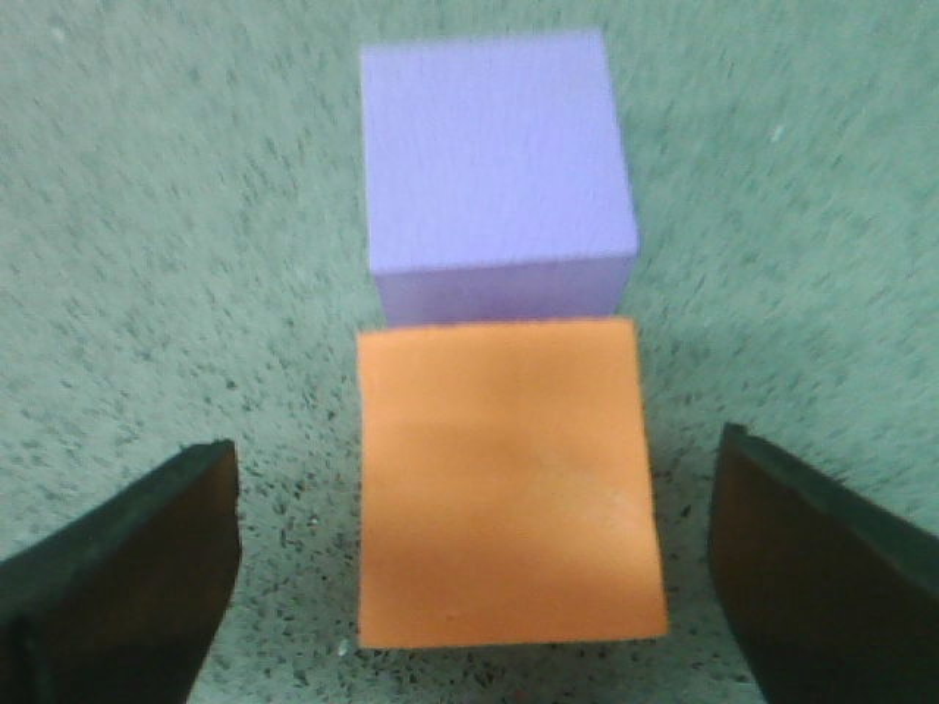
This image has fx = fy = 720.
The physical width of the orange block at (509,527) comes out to 2.2 inches.
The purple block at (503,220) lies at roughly 6.5 inches from the camera.
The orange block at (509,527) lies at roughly 5.5 inches from the camera.
